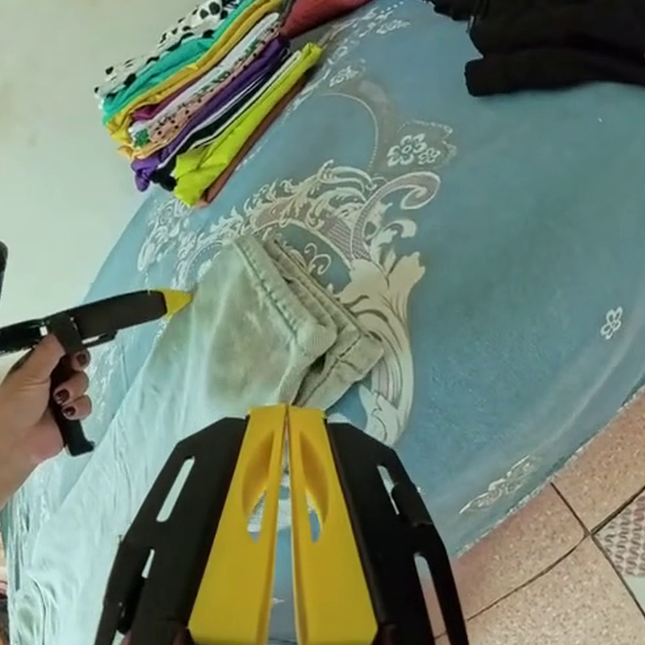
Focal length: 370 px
- Camera distance of the spot at (335, 541)?
1. 3.6 cm
2. 6.7 cm
3. 24.3 cm
4. 12.8 cm
- 2
- Is the spot at (577, 308) nearer the camera than the spot at (108, 497), or is it the reverse?
1. the spot at (108, 497)
2. the spot at (577, 308)
- 2
- Depth reading at the spot at (367, 335)?
1. 14.0 cm
2. 26.0 cm
- 2
- Kindly provide the distance between the spot at (108, 497) and the spot at (457, 392).
1. 48.4 cm
2. 94.8 cm
3. 24.7 cm
- 1
- Is the spot at (457, 392) farther from the camera than the spot at (217, 185), or is it the other way around?
1. the spot at (457, 392)
2. the spot at (217, 185)
- 2
